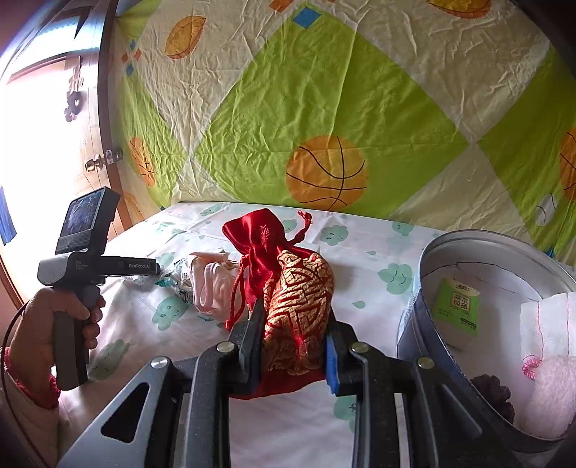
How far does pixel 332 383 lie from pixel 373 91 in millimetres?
348

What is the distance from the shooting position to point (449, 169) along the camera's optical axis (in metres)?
0.272

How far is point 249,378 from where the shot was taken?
6.7 centimetres

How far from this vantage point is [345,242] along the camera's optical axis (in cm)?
33.1

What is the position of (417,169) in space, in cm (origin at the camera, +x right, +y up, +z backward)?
(20.3, 12.6, -29.6)

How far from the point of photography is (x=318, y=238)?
0.345 metres

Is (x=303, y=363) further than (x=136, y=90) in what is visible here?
No

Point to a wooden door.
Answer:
[97, 126]

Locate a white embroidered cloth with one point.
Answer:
(547, 324)

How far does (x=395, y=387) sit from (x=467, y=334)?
12.8cm

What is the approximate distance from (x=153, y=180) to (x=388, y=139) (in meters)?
0.625

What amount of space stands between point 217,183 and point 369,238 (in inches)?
13.56

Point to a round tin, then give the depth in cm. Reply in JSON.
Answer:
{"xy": [425, 317], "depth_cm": 11.7}

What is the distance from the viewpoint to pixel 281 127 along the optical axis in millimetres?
338

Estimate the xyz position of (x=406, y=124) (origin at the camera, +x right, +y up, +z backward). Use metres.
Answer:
(0.171, 0.183, -0.257)

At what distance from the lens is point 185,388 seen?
0.063 meters

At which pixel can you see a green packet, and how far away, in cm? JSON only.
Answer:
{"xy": [457, 306], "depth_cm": 15.0}

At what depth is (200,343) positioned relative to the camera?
184mm

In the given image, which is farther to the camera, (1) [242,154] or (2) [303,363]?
(1) [242,154]

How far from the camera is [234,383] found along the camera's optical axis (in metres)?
0.065
